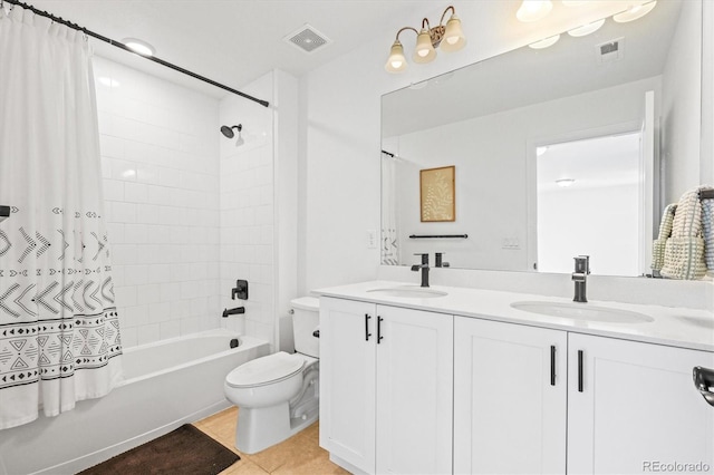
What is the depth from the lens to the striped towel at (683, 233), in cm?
95.7
